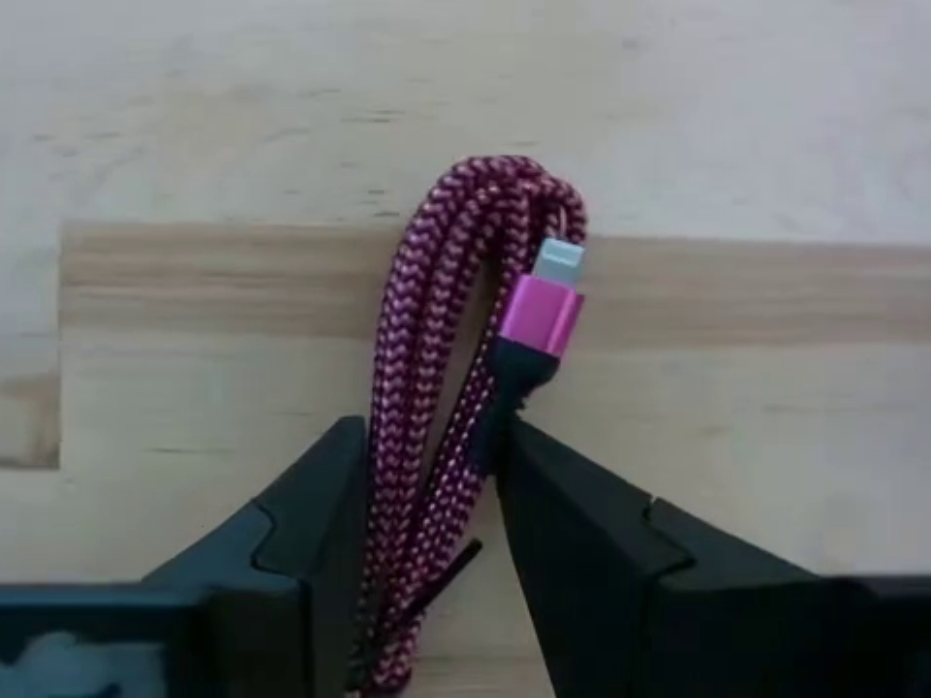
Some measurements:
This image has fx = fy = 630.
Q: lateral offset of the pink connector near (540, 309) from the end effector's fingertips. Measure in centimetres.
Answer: Right: 1.3 centimetres.
